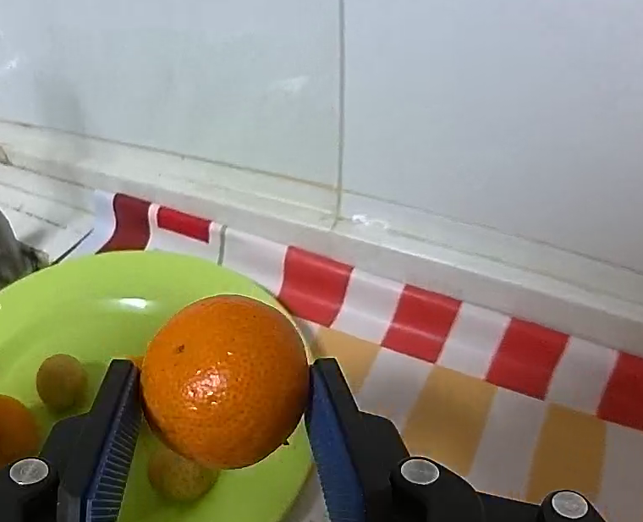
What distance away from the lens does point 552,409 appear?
260mm

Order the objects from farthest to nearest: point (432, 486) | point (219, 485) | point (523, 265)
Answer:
1. point (523, 265)
2. point (219, 485)
3. point (432, 486)

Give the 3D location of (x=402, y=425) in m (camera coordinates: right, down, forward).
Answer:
(0.043, 0.083, 0.254)

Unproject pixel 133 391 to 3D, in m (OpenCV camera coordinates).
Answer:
(-0.040, 0.029, 0.105)

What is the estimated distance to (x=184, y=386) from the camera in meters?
0.10

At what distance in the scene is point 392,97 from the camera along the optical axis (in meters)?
0.25

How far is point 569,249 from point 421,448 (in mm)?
130

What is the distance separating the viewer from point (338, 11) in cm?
23.2

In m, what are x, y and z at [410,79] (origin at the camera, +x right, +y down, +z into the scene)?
(0.046, -0.087, 0.242)

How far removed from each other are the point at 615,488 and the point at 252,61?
11.76 inches

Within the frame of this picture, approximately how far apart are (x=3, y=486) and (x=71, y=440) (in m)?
0.02

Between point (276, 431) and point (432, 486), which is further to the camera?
point (276, 431)

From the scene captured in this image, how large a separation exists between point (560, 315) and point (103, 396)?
0.814ft

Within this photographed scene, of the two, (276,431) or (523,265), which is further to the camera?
(523,265)

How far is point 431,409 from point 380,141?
142 millimetres

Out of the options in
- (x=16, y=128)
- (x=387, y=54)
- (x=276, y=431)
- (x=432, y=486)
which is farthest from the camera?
(x=16, y=128)

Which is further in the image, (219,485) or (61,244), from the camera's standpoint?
(61,244)

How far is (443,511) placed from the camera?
0.07m

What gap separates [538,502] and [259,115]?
0.837 feet

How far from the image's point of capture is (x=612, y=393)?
0.26m

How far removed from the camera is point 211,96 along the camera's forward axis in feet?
0.96

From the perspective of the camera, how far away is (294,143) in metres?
0.29

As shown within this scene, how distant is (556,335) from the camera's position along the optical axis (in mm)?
273
